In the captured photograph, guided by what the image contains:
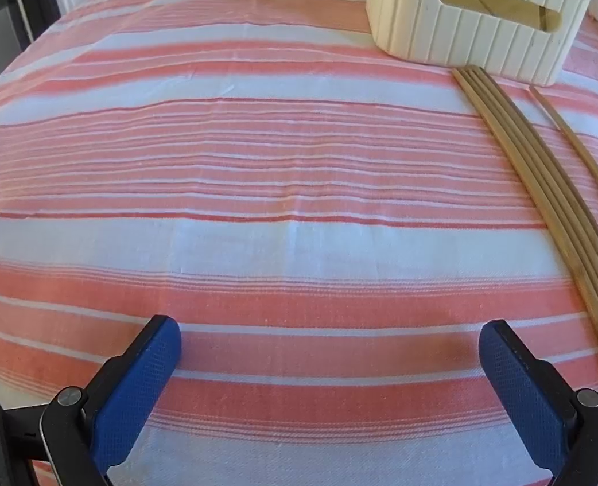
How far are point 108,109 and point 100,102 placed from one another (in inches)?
0.52

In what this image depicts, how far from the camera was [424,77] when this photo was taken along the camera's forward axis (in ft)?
0.656

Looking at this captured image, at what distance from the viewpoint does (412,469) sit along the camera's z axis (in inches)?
3.48

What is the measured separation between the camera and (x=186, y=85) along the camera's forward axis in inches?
7.57

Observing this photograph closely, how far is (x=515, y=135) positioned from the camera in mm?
165

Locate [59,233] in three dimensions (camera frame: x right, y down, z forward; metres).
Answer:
(-0.110, -0.003, 0.135)

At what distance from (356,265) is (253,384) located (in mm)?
56

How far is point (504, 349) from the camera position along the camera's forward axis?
86 mm

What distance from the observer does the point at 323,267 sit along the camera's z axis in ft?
0.420

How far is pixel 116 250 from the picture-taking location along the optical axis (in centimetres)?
13.1

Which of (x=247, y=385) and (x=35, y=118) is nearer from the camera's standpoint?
(x=247, y=385)

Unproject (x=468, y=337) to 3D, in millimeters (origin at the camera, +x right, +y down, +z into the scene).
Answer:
(59, 34, 112)

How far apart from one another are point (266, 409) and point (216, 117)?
142mm

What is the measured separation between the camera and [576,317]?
112 millimetres

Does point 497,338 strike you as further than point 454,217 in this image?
No

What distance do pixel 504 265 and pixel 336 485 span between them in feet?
0.341

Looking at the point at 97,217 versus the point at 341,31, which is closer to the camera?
the point at 97,217
